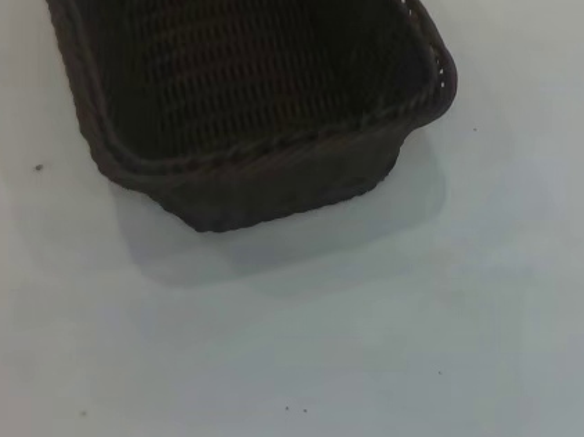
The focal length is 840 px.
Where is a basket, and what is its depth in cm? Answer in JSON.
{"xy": [245, 79], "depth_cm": 56.6}
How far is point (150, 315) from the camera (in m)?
0.48
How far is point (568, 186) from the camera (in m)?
0.55
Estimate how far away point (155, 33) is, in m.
0.58
